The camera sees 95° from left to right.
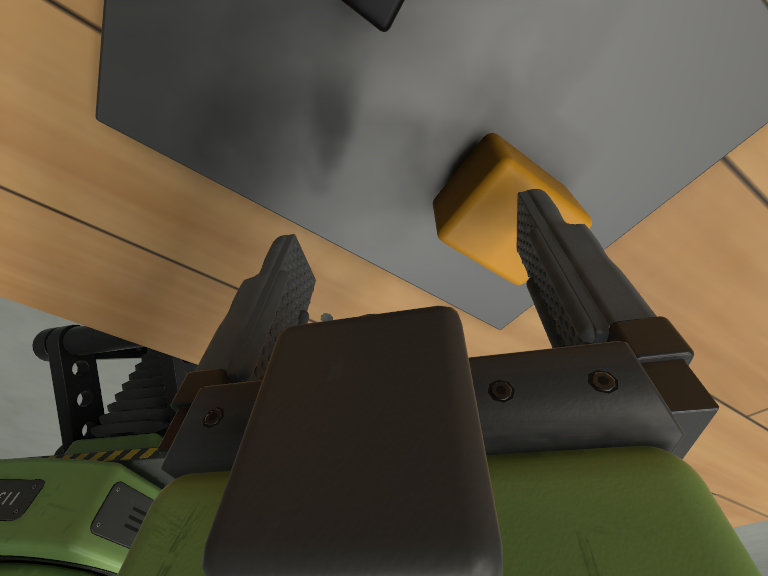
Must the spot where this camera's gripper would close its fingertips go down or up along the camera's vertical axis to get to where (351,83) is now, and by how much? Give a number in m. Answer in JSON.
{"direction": "up", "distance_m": 0.074}

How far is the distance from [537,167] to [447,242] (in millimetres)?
60

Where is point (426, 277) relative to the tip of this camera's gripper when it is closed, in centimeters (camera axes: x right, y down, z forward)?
(1.9, 1.4, 8.0)

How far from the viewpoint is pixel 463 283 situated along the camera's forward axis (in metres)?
0.238

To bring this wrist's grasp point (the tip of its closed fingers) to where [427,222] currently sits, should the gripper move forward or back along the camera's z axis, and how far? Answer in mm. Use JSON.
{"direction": "forward", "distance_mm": 52}

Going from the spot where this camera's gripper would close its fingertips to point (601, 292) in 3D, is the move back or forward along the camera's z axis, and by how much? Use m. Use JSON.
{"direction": "back", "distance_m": 0.066}

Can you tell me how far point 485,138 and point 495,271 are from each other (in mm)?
67

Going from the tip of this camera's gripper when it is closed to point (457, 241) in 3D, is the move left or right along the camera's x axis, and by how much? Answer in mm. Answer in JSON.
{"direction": "right", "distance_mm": 27}

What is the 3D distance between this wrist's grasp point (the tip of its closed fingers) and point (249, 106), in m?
0.102

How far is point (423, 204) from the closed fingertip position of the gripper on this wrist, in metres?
0.054

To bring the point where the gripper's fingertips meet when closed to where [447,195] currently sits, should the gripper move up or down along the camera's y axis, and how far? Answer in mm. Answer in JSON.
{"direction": "up", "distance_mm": 27}

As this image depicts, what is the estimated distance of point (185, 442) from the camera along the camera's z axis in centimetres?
7.3

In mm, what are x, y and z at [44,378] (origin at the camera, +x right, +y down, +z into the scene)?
(-1699, 453, 1751)

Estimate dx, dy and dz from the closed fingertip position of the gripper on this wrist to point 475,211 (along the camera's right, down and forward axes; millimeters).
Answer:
(33, -14, 6)

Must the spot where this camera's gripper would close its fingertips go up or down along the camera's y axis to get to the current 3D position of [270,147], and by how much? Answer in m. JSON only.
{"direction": "up", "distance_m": 0.052}

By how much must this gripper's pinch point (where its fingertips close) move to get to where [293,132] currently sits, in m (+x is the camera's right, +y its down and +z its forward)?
(-0.056, -0.058, 0.021)

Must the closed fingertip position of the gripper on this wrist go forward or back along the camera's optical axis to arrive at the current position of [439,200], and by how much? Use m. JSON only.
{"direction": "forward", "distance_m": 0.034}

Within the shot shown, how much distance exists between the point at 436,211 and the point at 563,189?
0.064 metres

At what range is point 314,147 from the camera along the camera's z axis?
182 millimetres

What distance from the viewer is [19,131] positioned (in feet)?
0.623
